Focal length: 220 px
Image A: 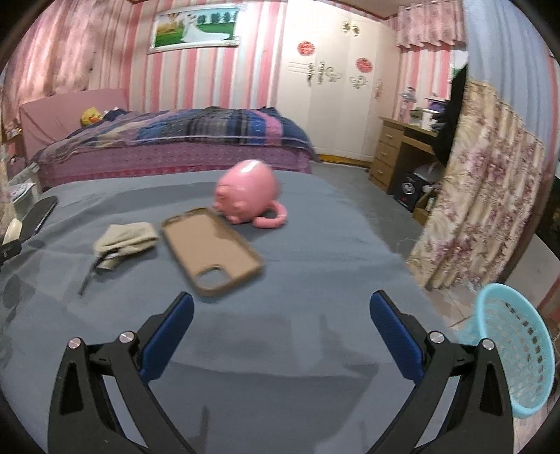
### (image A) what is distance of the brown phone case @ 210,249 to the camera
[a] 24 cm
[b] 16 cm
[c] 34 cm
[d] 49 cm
[a]

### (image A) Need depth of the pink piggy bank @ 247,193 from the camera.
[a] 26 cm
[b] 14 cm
[a]

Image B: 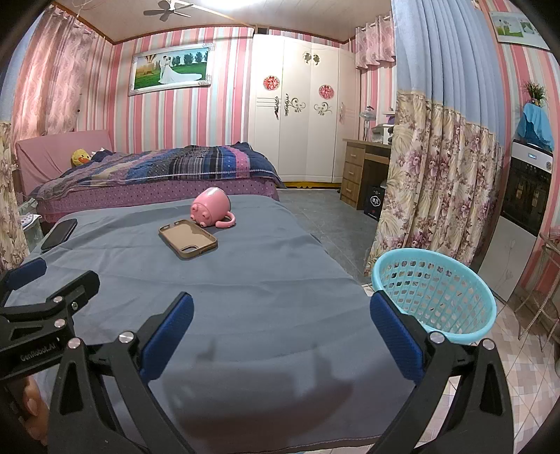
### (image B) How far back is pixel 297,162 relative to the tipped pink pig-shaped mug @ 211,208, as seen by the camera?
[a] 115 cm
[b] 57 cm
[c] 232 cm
[c]

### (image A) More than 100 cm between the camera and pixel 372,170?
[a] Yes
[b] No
[a]

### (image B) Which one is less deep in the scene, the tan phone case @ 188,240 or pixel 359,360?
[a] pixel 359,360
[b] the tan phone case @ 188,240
[a]

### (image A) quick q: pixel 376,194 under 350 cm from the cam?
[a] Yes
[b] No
[a]

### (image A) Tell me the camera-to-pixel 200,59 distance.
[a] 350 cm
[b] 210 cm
[b]

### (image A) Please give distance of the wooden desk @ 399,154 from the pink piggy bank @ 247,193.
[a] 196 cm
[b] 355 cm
[a]

